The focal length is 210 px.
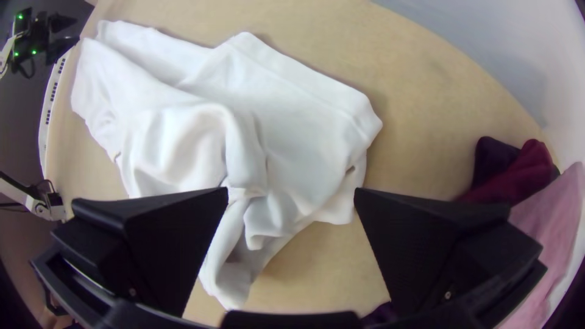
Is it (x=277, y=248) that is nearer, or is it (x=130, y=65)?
(x=277, y=248)

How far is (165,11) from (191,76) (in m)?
0.158

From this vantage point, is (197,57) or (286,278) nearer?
(286,278)

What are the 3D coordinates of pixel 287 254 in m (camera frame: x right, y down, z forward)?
(-0.005, 0.109, 0.177)

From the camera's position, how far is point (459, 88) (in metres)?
0.156

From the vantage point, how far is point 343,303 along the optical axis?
0.533 feet

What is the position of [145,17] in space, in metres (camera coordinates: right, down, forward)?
(-0.250, -0.207, 0.242)

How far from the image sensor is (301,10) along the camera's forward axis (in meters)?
0.190

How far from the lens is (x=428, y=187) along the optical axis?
6.21 inches

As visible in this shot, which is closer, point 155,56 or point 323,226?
point 323,226

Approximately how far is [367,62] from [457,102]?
4.00 inches

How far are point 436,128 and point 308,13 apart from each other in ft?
0.555

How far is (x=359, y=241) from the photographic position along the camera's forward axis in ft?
0.545

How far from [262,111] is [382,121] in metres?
0.104

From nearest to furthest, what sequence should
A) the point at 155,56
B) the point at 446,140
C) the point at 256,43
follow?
the point at 446,140
the point at 256,43
the point at 155,56

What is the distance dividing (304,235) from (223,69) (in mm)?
176

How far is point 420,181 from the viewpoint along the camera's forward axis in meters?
0.160

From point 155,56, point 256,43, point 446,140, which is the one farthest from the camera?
point 155,56

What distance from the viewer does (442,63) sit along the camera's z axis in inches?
6.33

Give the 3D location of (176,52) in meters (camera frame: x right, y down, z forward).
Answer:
(-0.146, -0.110, 0.217)

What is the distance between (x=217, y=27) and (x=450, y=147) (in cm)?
27.7

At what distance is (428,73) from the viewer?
164mm

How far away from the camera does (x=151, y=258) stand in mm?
45
